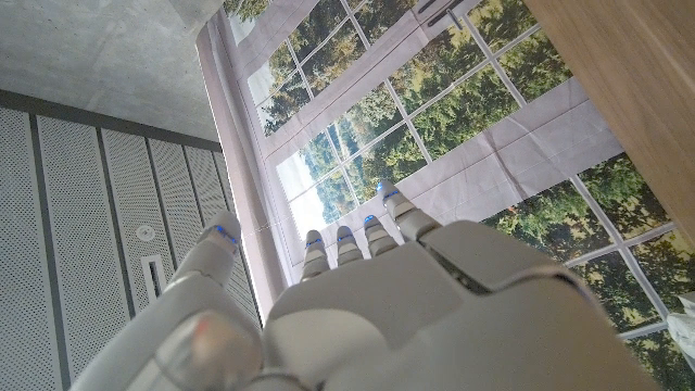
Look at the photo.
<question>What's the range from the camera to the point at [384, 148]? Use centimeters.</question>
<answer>I'd estimate 59.8 cm.</answer>
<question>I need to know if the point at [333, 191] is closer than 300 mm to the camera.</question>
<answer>nope</answer>
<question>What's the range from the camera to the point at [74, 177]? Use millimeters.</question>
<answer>1019 mm, roughly.</answer>
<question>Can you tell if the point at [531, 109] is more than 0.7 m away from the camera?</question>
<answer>nope</answer>
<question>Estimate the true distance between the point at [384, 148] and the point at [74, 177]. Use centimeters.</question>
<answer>About 129.8 cm.</answer>
